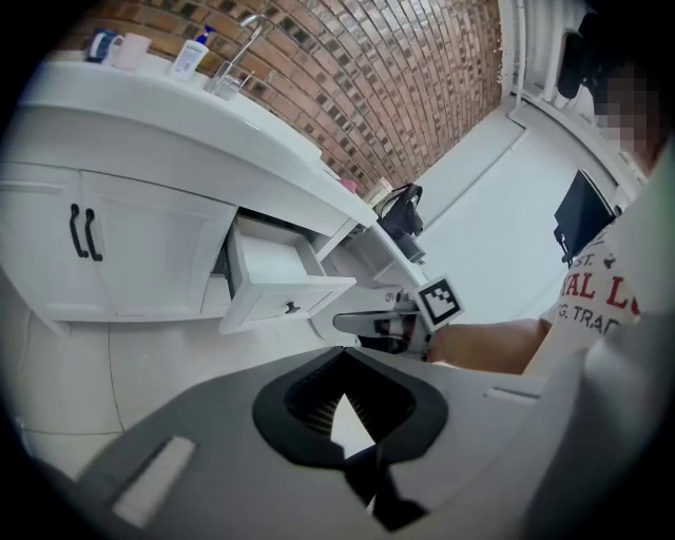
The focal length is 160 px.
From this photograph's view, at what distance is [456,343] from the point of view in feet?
0.64

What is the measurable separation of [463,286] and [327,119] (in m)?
1.54

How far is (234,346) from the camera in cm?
58.4

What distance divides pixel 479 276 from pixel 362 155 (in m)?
1.33

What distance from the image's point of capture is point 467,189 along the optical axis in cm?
119.7

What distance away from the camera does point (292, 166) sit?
247 millimetres

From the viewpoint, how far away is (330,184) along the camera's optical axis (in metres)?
0.32

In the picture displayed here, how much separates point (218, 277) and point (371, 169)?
1.21 metres

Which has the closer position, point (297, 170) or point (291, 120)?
point (297, 170)

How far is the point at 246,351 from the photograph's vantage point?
60.4 cm

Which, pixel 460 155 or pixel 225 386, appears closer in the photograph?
pixel 225 386

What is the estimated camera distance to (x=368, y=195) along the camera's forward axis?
881 millimetres

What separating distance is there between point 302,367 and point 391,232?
1055 mm

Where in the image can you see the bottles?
(193, 56)

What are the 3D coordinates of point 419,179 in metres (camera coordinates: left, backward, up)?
(-0.840, -1.467, 0.920)

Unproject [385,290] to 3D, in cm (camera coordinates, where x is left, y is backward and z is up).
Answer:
(-25.5, -86.6, -13.6)

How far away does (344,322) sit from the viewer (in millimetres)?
228

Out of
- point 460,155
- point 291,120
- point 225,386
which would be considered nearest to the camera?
point 225,386
